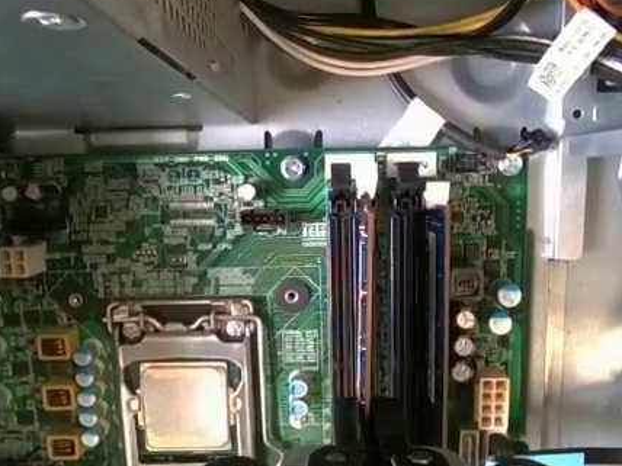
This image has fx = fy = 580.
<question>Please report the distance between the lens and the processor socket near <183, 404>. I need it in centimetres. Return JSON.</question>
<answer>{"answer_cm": 19.8}</answer>
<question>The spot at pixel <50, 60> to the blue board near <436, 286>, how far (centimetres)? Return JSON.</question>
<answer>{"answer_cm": 12.7}</answer>
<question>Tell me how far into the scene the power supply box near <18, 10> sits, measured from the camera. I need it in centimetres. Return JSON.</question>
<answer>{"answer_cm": 6.0}</answer>
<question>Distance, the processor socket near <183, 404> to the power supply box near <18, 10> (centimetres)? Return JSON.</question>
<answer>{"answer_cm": 16.1}</answer>
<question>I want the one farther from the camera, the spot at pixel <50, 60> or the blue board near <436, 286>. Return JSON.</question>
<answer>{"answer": "blue board near <436, 286>"}</answer>
